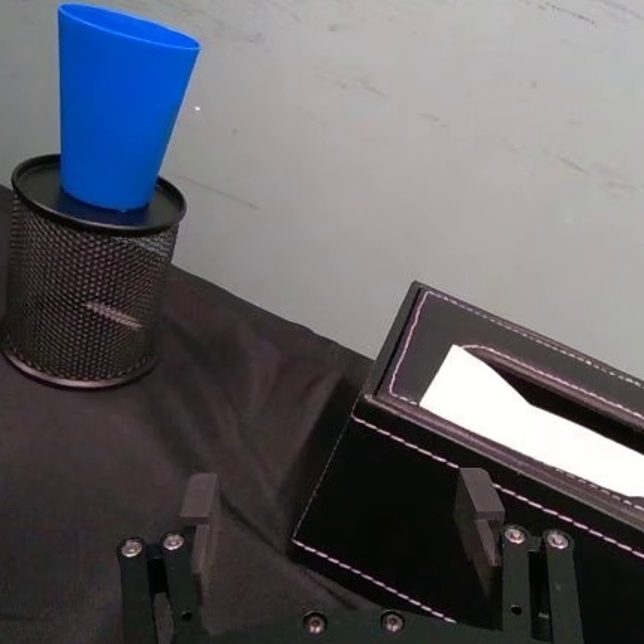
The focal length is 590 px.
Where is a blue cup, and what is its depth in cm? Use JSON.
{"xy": [126, 66], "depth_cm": 24.4}
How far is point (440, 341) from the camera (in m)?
0.272
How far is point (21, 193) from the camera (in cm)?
26.8
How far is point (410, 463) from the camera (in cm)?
22.1
